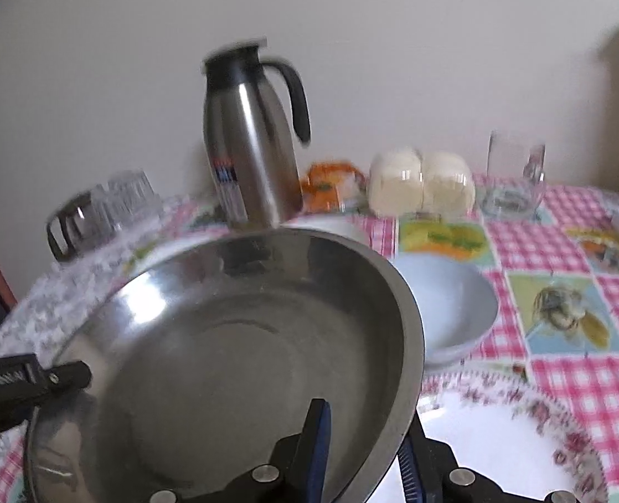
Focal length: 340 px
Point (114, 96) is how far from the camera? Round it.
25 inches
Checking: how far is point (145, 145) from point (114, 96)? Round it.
6 inches
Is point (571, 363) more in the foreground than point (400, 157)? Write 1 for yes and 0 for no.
1
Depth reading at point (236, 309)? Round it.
9 inches
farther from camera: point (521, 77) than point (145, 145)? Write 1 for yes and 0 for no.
0
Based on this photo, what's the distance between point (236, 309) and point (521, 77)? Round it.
24 inches
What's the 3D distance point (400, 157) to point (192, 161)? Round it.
18 inches
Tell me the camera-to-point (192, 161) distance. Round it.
27 inches
